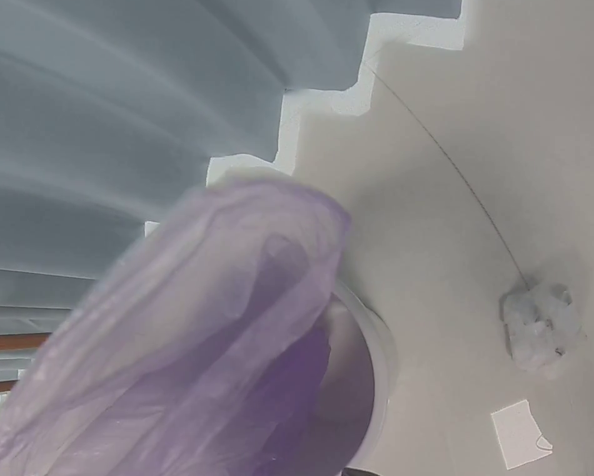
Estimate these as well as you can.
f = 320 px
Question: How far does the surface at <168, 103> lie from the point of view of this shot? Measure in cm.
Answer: Around 39.2cm.

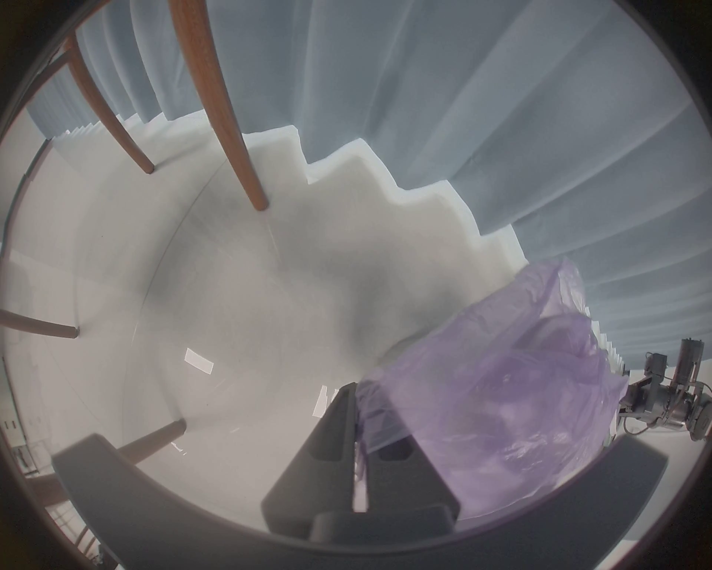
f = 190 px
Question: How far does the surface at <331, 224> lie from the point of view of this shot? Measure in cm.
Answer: Around 32.4cm.

